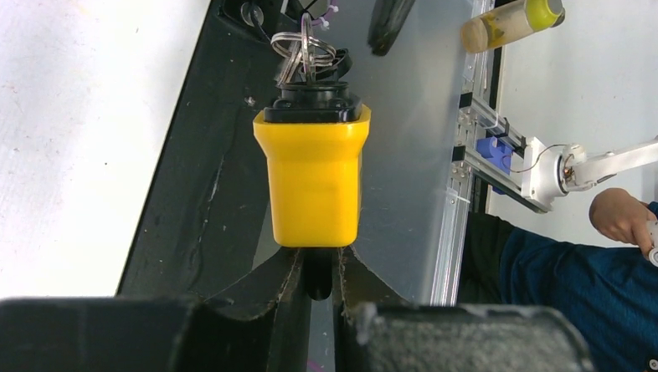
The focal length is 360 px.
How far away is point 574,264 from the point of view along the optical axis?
89.5 cm

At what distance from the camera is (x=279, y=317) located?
6.5 cm

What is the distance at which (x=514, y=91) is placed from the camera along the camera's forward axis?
2.39 m

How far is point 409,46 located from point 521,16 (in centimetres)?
22.5

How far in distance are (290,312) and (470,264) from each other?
1006 millimetres

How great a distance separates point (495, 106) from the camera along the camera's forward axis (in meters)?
2.44

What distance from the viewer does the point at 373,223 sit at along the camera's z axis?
0.58 metres

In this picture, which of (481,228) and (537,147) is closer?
(537,147)

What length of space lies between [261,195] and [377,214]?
0.21 meters

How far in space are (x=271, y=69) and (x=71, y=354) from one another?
1.533 feet

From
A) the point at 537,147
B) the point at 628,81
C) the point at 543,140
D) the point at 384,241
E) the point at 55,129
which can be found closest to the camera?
the point at 55,129

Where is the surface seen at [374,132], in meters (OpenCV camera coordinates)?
(0.074, -0.087, 0.589)

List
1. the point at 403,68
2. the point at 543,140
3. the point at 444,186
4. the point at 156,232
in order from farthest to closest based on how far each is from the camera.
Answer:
the point at 543,140 > the point at 444,186 > the point at 403,68 > the point at 156,232

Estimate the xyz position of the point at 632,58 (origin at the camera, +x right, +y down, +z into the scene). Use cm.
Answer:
(161.1, -67.9, 188.4)

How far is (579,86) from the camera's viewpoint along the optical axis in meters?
2.06

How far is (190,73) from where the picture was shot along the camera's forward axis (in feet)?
1.32

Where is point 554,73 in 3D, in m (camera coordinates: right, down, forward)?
(1.388, -0.694, 2.194)

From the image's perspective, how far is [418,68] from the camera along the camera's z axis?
67.4 centimetres

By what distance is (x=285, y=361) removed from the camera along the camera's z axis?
64 millimetres

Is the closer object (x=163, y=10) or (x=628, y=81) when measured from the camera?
(x=163, y=10)

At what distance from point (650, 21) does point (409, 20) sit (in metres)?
2.03

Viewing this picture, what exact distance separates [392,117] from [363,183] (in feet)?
0.45

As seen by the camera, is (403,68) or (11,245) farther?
(403,68)
